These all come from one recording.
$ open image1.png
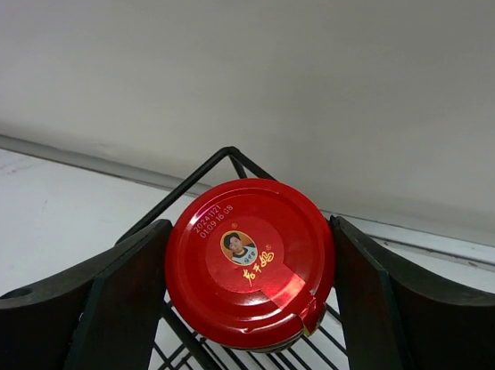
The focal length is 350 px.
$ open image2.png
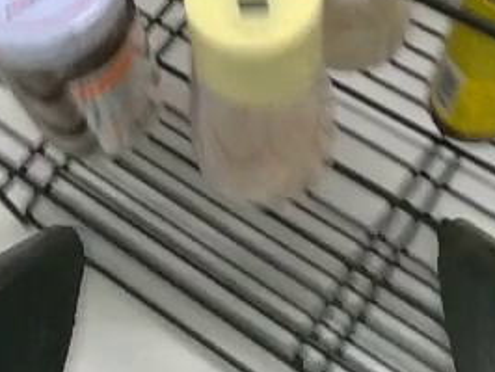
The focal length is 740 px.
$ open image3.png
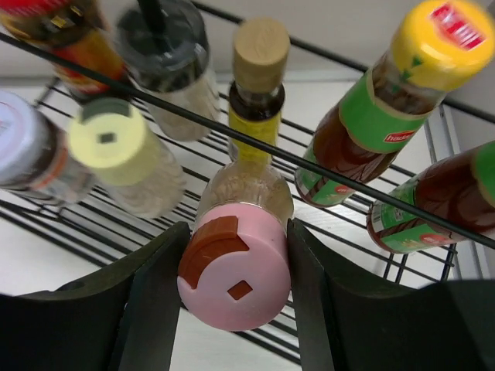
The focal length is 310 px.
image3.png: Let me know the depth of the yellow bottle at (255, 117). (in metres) 0.189 meters from the camera.
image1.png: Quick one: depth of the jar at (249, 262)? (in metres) Approximately 0.128 meters.
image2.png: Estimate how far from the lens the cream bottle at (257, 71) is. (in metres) Approximately 0.238 meters.
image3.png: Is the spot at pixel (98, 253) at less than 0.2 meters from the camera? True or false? false
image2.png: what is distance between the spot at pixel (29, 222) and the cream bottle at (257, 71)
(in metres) That's roughly 0.293 meters.
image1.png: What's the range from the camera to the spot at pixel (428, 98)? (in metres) Maybe 0.232 meters.
